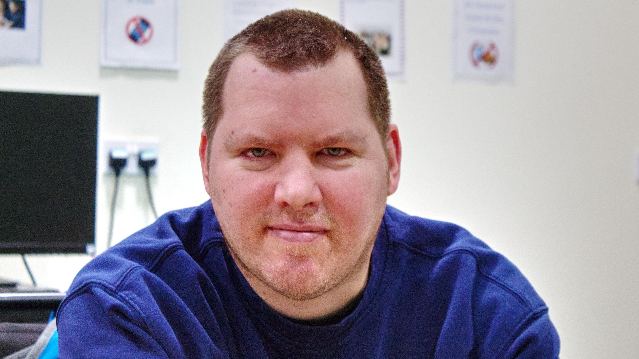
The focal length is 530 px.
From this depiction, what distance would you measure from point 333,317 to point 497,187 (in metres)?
1.04

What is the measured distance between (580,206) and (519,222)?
25 centimetres

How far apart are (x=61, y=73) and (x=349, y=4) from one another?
2.94 feet

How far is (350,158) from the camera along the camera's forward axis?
93cm

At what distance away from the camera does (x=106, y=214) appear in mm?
1520

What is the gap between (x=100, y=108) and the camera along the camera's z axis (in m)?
1.52

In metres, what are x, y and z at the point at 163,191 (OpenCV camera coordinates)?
(-0.46, 0.04, 1.56)

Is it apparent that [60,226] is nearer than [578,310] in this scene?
Yes

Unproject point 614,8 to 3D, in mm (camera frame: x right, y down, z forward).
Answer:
(1081, -626, 1935)

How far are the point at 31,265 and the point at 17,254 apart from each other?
207 millimetres

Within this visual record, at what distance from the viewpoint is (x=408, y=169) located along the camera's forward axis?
1751 millimetres

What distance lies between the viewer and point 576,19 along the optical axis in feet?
6.24

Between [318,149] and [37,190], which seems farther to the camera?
[37,190]

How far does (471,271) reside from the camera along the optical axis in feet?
3.34

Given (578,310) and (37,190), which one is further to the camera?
(578,310)

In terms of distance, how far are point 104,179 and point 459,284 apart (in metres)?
1.04

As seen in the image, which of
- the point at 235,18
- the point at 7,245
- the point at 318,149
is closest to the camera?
the point at 318,149

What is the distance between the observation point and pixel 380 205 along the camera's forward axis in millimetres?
971

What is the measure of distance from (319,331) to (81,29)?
1.14 meters

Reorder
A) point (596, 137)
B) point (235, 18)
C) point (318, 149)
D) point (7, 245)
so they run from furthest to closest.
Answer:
1. point (596, 137)
2. point (235, 18)
3. point (7, 245)
4. point (318, 149)

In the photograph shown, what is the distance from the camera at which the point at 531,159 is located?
186 cm

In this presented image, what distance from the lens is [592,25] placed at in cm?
192

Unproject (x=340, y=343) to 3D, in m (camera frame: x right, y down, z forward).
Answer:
(0.04, 0.29, 0.93)
